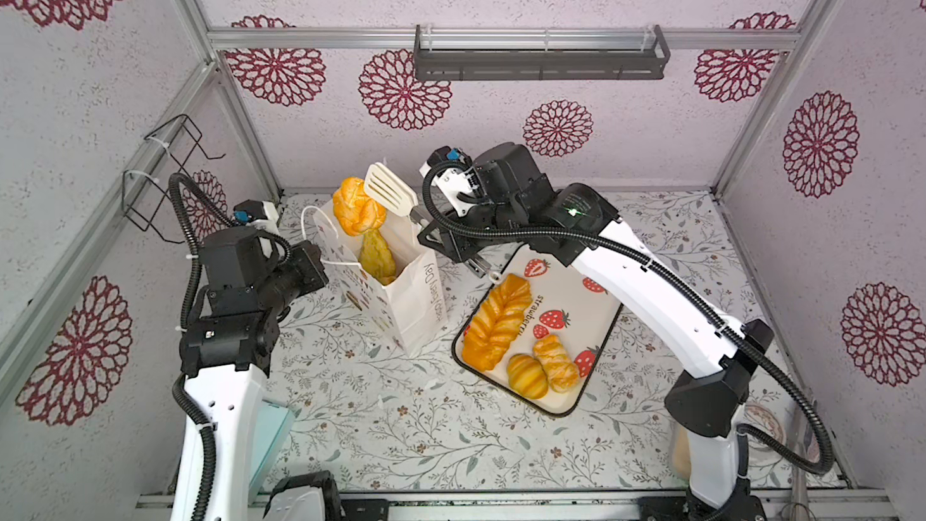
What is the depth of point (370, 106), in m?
1.09
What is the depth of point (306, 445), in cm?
83.8
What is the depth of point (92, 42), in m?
0.69
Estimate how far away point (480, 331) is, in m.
0.94
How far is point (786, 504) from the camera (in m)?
0.78
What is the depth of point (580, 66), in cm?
89.6
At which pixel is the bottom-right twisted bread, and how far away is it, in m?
(562, 373), 0.882 m
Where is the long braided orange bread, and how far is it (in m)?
(493, 329), 0.955 m
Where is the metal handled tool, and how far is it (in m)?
(802, 518), 0.750 m
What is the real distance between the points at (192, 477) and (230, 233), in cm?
25.1
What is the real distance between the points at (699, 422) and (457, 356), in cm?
50.2
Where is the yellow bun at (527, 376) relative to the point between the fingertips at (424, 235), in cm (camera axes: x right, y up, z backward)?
17.3, -26.2, -16.7
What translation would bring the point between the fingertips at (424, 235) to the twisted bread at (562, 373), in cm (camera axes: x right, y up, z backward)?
23.9, -26.0, -17.5
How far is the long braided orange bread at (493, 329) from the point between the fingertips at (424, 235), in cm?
33.2
